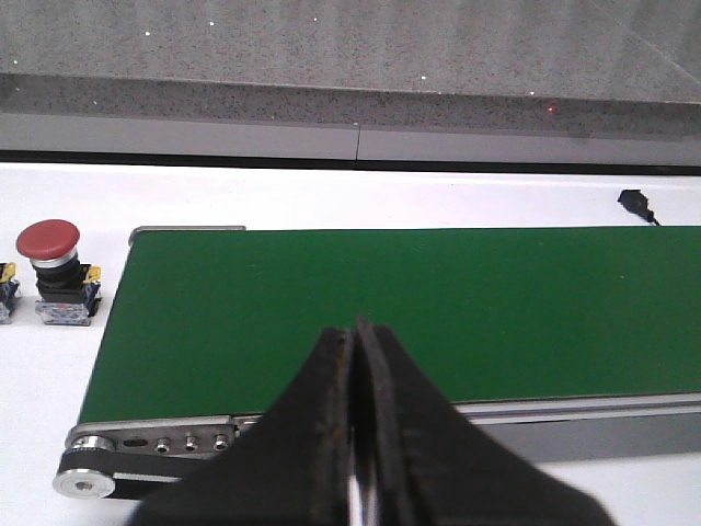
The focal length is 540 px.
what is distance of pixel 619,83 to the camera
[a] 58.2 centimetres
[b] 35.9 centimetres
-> a
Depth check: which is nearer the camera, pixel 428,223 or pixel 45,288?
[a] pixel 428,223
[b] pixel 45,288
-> b
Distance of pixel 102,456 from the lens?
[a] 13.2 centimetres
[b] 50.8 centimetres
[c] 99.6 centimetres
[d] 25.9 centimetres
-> d
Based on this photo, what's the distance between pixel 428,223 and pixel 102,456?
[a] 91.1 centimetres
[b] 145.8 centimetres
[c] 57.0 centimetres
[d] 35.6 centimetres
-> d
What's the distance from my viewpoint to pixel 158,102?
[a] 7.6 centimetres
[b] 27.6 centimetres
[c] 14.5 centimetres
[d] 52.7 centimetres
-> d
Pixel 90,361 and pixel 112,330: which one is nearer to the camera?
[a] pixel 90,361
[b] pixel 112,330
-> b
